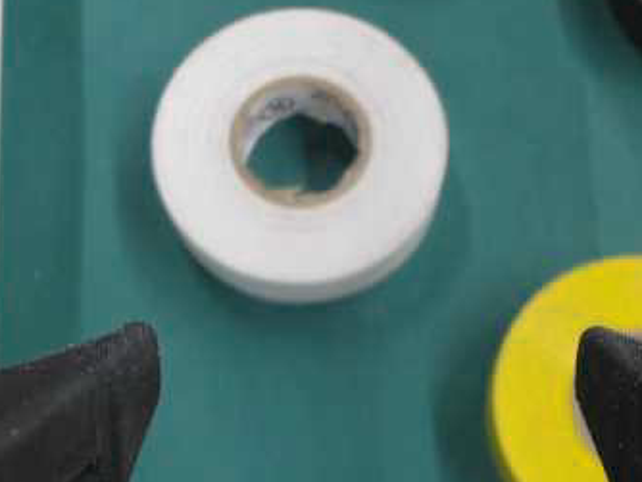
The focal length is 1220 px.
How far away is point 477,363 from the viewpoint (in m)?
0.316

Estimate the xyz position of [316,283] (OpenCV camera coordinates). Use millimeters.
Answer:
(-1, 10, 304)

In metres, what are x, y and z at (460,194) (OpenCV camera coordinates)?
(0.038, -0.012, 0.331)

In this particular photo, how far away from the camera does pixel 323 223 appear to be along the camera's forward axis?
1.011 ft

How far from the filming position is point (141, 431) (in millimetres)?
159

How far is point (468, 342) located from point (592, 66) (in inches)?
3.47

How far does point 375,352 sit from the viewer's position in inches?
12.49

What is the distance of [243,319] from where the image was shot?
0.320 metres

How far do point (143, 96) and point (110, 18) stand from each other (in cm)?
2.6

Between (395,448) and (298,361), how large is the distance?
0.033 m

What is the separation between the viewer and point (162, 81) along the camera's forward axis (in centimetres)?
34.2

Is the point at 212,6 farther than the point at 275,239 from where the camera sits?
Yes

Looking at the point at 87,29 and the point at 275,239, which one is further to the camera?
the point at 87,29

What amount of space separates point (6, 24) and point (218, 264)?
0.100 m

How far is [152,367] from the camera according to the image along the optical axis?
164 mm

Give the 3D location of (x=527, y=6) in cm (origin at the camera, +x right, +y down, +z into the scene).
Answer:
(5.9, -6.6, 35.0)

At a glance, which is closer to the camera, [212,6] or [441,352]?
[441,352]

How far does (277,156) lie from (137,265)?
4.8cm

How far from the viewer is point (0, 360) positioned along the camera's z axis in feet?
1.037

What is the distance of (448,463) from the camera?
0.308 m

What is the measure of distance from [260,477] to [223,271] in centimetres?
5.3
